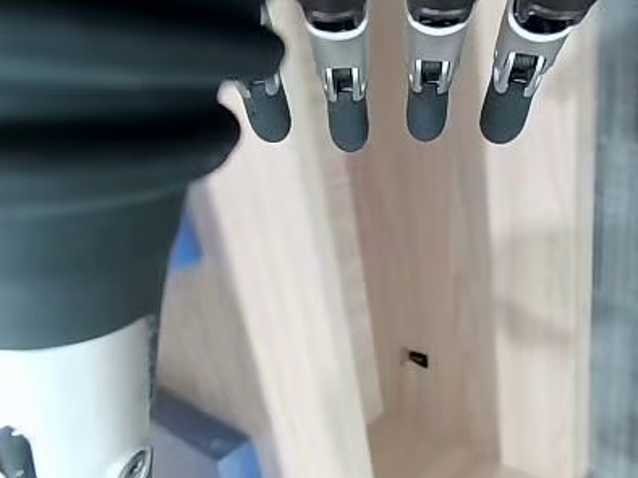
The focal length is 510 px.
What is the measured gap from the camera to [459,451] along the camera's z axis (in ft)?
2.352

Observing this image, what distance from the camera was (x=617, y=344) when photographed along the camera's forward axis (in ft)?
2.134

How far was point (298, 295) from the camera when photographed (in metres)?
0.333

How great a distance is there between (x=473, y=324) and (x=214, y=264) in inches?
17.62

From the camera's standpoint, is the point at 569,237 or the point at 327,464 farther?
the point at 569,237

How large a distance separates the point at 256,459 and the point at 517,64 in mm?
398

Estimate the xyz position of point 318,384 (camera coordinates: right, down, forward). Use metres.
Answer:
(-0.001, 0.101, 0.352)

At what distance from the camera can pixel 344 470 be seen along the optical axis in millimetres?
365

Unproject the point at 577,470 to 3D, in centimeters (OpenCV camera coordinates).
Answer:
(35.8, 32.2, 70.1)

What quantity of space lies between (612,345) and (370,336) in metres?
0.347

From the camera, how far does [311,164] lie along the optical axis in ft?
0.943

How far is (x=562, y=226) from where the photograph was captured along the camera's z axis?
59.0 centimetres

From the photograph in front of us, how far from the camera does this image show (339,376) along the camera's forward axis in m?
0.335

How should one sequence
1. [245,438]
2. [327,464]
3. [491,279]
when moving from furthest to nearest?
[491,279] → [245,438] → [327,464]

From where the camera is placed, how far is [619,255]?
2.025 feet

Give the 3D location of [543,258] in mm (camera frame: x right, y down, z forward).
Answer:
(271, 23, 617)

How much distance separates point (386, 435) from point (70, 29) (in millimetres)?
763

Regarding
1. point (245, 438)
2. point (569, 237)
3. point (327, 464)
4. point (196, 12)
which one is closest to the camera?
point (196, 12)

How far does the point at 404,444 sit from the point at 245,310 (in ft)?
1.482

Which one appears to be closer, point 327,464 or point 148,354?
point 148,354

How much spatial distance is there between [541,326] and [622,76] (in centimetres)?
30.3

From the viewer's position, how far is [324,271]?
1.021 ft

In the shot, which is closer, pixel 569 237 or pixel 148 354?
pixel 148 354
